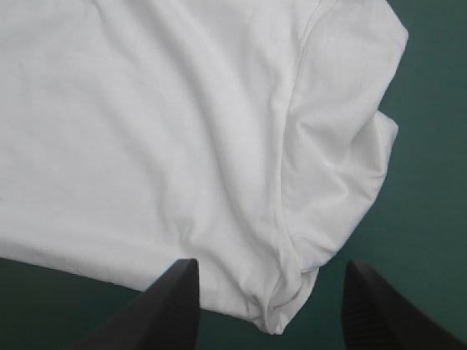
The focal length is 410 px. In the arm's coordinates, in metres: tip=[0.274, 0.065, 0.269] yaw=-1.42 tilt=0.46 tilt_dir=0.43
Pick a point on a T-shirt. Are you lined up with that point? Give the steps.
T-shirt: at (212, 131)
Going straight down, the gripper lands at: (300, 244)
Offset right in the image ≈ -0.068 m
Offset up in the image ≈ 0.085 m
Image right, in the arm's axes = (cos(yaw), sin(yaw)) = (cos(-1.42), sin(-1.42)) = (0.150, -0.989)
Image up, in the arm's axes = (-sin(yaw), cos(yaw)) = (0.989, 0.150)
Move = offset right × image right + offset up × image up = -0.068 × (0.150, -0.989) + 0.085 × (0.989, 0.150) = (0.074, 0.080) m
Target = tip + move = (0.274, 0.065) + (0.074, 0.080) = (0.348, 0.145) m
Length of the move = √(0.074² + 0.080²) = 0.109 m
Lined up (within 0.02 m)? 0.109 ≥ 0.02, so no
